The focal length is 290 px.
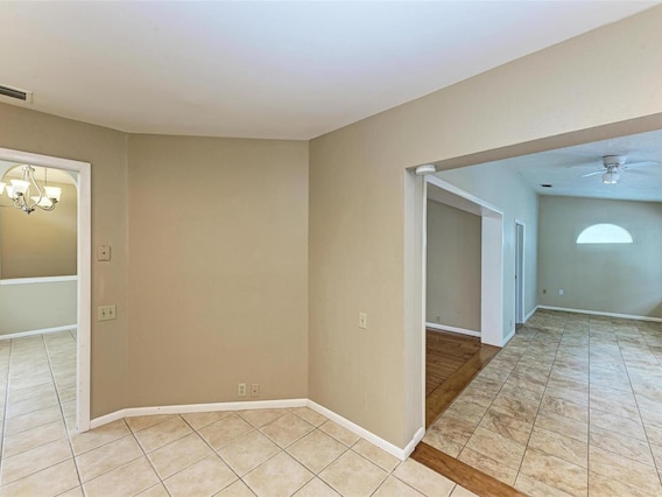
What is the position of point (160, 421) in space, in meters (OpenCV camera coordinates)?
(-1.57, 1.59, 2.66)

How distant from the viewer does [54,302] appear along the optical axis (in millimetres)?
5341

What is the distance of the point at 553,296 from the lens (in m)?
7.56

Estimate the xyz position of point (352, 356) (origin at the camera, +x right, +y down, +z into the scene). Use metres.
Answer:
(0.19, 0.95, 2.56)

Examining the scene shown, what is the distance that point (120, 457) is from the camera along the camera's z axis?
2185 millimetres

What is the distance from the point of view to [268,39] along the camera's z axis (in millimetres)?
1477

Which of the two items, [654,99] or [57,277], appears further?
[57,277]

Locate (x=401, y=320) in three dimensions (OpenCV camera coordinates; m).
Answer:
(0.54, 0.55, 2.23)

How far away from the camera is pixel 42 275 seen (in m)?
5.46

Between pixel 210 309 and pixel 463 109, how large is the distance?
106 inches

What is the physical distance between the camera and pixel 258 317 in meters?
2.88

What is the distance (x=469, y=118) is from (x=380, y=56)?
26.9 inches

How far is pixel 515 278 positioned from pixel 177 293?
608cm

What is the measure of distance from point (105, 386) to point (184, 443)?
947 millimetres

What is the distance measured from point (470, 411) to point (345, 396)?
4.31 ft

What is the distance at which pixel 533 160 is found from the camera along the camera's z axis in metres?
4.23

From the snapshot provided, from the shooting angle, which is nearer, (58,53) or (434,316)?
(58,53)

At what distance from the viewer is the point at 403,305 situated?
2.22 m

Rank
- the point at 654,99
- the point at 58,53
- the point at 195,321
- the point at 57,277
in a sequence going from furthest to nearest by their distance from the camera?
the point at 57,277 → the point at 195,321 → the point at 58,53 → the point at 654,99

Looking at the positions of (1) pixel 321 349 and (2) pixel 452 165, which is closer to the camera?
(2) pixel 452 165

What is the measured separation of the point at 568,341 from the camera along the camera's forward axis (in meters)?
5.14

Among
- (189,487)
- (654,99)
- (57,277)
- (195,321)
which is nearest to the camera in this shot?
(654,99)

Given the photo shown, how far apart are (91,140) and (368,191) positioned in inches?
96.7
